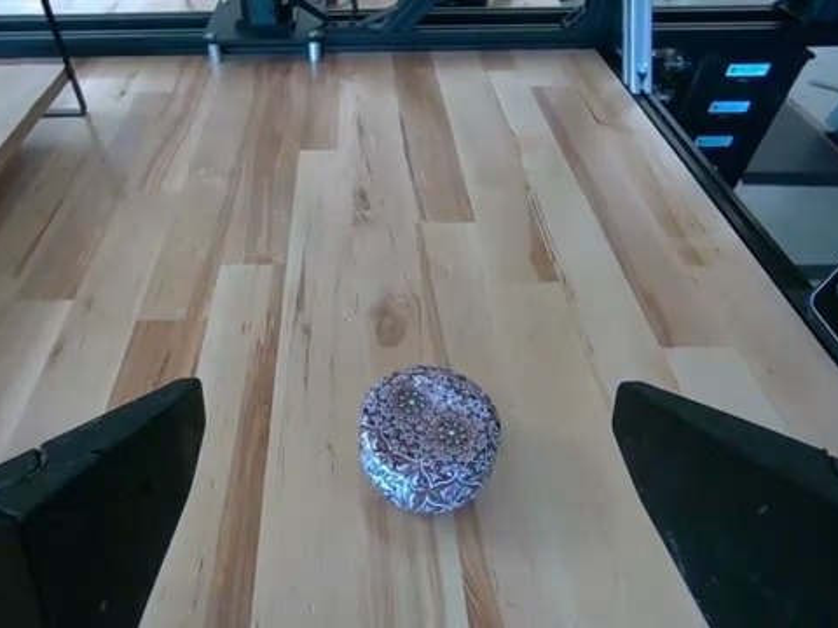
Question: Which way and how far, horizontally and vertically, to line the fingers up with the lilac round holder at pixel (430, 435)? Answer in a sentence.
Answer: The end effector points straight at the lilac round holder after shifting 0.8 inches to the right and 2.9 inches down.

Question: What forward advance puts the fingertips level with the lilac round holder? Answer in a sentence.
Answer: The fingertips would draw even with the lilac round holder after a forward move of 4.5 inches.

